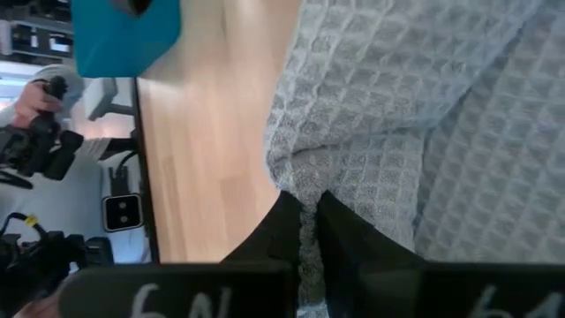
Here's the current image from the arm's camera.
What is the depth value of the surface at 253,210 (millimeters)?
Looks like 209 mm.

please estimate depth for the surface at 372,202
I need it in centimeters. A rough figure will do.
It's about 10 cm away.

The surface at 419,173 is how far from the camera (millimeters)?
Estimated at 105 mm.

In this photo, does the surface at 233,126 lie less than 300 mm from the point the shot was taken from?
Yes.

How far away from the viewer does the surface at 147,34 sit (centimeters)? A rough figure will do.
28 cm, roughly.

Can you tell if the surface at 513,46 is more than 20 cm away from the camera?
No.

